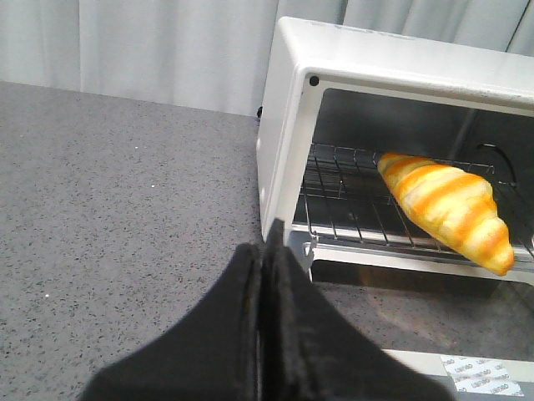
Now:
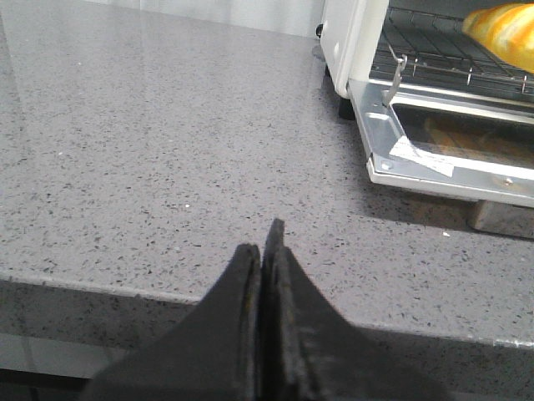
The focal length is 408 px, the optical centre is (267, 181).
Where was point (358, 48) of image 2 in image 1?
[279, 206]
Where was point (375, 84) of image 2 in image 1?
[298, 232]
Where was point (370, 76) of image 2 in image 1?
[294, 220]
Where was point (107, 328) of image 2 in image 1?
out of view
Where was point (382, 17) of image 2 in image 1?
[299, 183]
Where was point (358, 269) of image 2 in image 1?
out of view
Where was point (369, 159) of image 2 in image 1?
hidden
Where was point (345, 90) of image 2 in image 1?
hidden
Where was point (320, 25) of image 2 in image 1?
[261, 108]
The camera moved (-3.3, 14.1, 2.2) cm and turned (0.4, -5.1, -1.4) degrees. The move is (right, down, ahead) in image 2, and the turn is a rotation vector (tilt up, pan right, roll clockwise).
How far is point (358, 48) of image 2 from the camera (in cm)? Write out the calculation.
In image 1: (279, 206)
Lens distortion: small
Corrected for the turn = (279, 206) rotated by (-0.4, 5.1, 1.4) degrees = (315, 210)
Parallax in y = 210 - 48 = 162 px
Pixels from centre = 210 - 181 = 29 px
Depth = (focal length × move down - pixels from centre × move ahead) / parallax = (408 × 14.1 - 29 × 2.2) / 162 = (5752.8 - 63.8) / 162 = 5689 / 162 = 35.1 cm
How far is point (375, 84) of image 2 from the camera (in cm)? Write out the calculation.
In image 1: (298, 232)
Lens distortion: small
Corrected for the turn = (298, 232) rotated by (-0.4, 5.1, 1.4) degrees = (334, 237)
Parallax in y = 237 - 84 = 153 px
Pixels from centre = 237 - 181 = 56 px
Depth = (focal length × move down - pixels from centre × move ahead) / parallax = (408 × 14.1 - 56 × 2.2) / 153 = (5752.8 - 123.2) / 153 = 5629.6 / 153 = 36.8 cm
